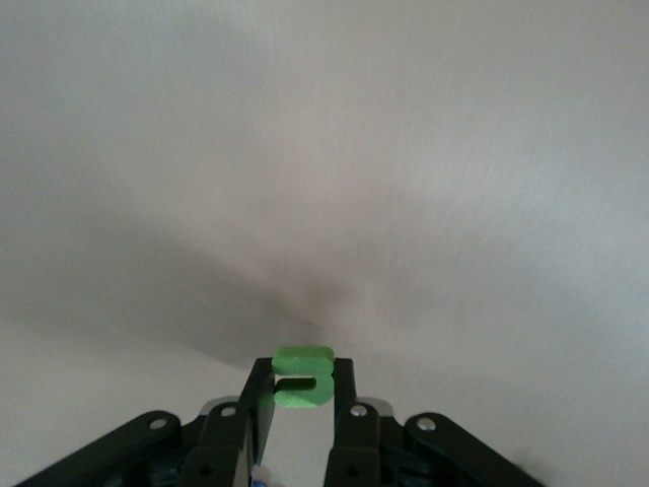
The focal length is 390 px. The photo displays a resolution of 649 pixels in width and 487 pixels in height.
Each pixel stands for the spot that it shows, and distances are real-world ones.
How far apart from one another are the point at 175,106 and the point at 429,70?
9.3cm

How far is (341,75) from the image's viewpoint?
5.58 inches

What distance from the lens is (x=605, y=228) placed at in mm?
161

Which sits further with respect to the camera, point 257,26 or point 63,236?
point 63,236

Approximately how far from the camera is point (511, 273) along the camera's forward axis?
0.165 metres

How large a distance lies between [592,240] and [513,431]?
0.323 ft

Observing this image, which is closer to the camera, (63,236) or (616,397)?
(63,236)

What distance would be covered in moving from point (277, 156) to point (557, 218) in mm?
115

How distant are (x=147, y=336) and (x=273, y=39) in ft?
0.430

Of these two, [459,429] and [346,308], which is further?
[346,308]

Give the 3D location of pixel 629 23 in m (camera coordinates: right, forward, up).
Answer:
(0.107, 0.139, 0.079)

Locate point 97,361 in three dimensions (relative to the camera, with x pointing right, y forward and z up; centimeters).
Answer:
(-10.2, 17.4, -5.1)

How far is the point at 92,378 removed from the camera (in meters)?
0.176

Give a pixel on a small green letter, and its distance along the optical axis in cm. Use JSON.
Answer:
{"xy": [303, 376], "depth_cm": 15.0}

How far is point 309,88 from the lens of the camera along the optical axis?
0.143 m

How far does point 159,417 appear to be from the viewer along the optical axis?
0.111 m

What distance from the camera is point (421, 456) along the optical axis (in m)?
0.104

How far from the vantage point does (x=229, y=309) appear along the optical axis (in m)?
0.168
